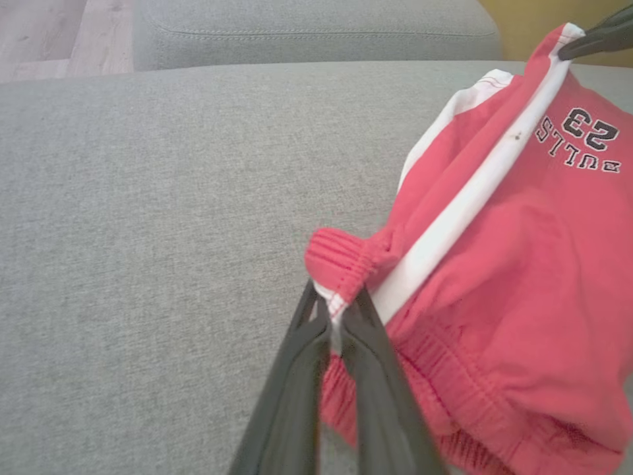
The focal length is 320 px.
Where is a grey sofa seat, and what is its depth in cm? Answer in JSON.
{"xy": [215, 31], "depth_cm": 37.6}
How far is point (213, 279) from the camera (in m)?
0.15
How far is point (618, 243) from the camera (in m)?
0.16
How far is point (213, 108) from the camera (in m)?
0.23
